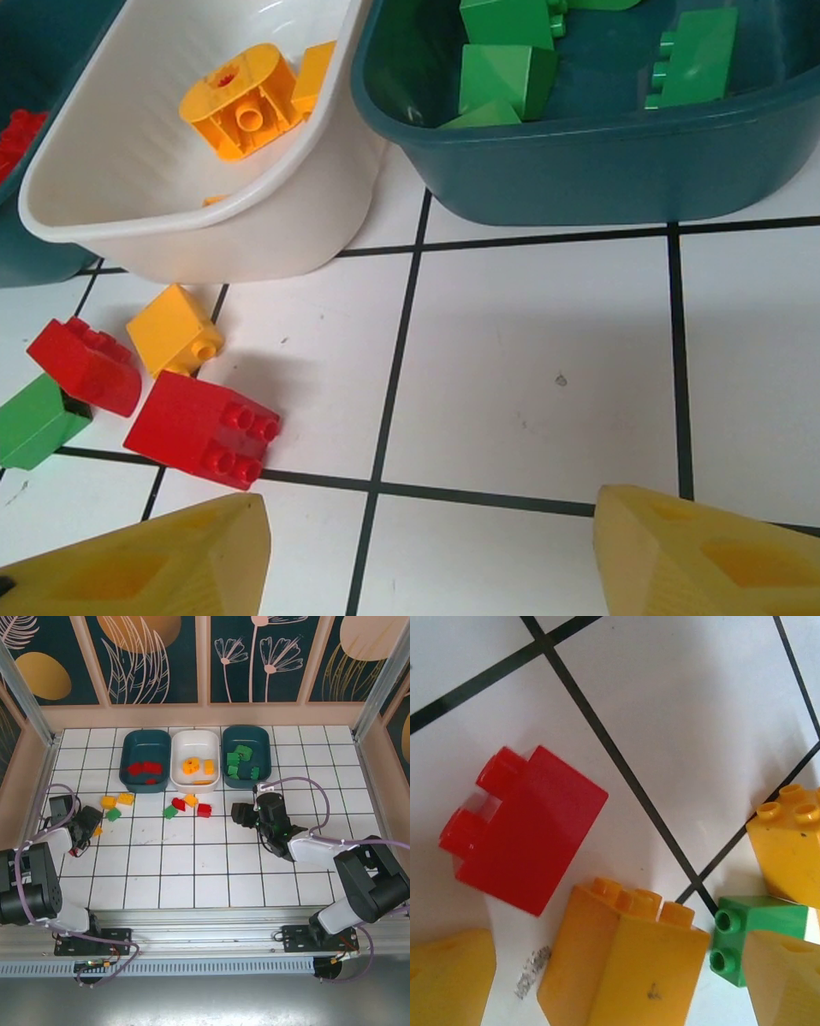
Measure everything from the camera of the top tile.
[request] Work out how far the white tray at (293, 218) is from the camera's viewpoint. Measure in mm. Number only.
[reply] 209
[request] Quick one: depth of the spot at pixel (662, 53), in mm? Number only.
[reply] 201
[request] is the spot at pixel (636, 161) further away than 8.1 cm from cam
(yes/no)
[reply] Yes.
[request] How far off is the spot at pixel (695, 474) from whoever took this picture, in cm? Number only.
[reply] 15.6
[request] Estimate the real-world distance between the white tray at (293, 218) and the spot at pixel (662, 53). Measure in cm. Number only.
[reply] 15.1
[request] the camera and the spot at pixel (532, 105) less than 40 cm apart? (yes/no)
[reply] Yes.
